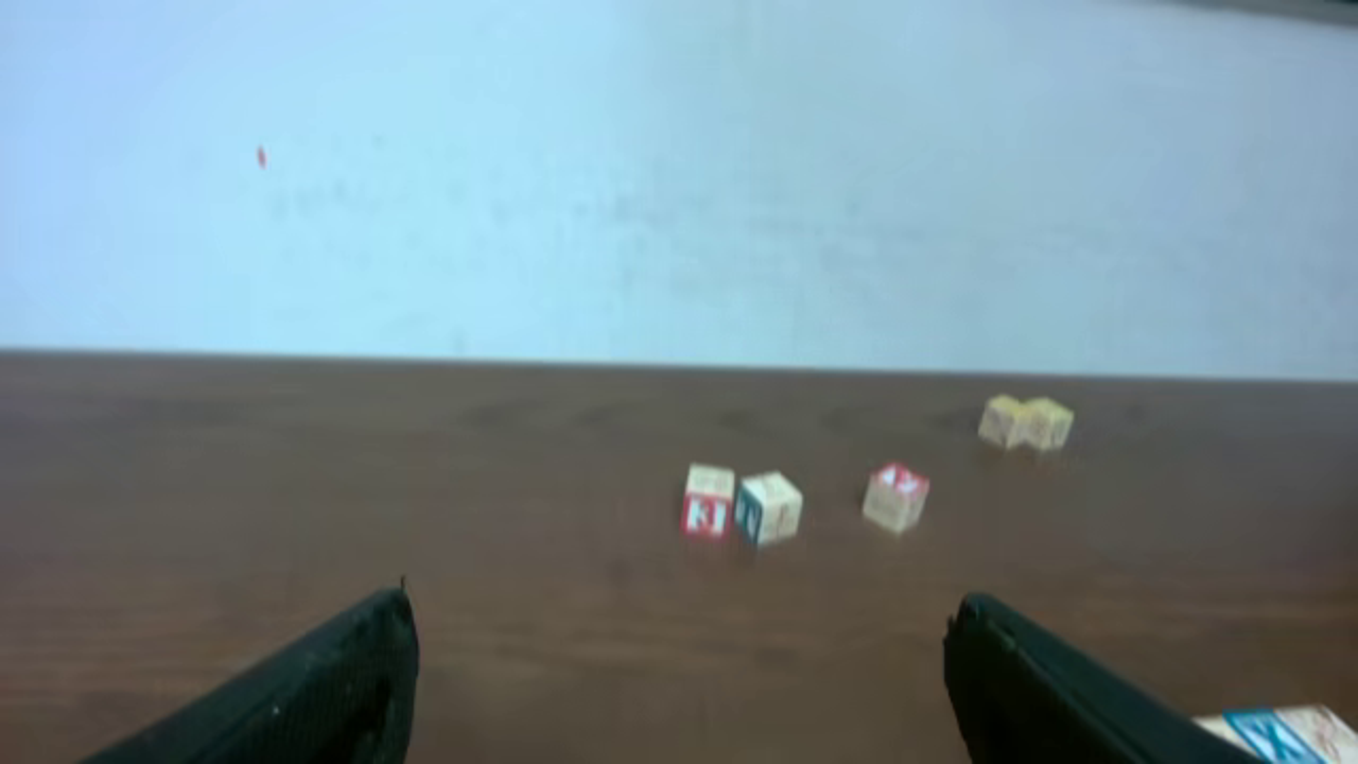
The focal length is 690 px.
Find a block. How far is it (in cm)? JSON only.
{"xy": [771, 497], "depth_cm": 42.3}
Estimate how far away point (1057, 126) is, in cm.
60.9
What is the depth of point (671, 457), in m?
0.51
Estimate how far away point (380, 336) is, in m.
0.59
